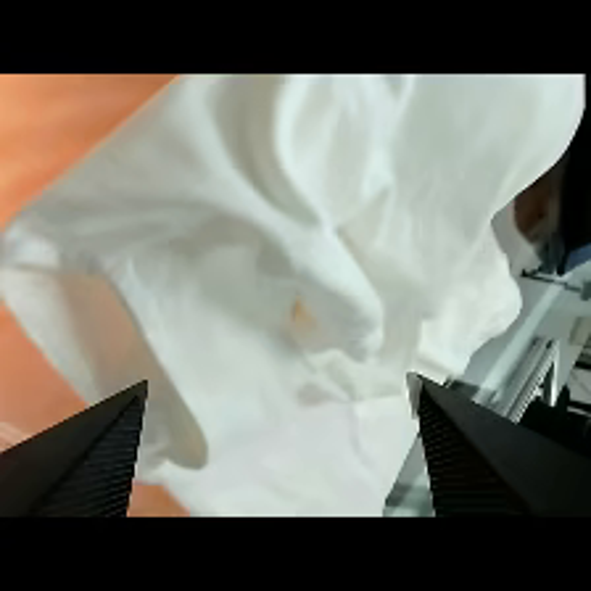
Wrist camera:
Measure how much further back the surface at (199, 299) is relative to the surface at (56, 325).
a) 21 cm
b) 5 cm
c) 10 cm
b
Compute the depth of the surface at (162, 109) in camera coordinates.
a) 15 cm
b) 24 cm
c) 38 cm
b
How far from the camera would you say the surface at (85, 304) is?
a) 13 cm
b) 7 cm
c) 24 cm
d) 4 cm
c
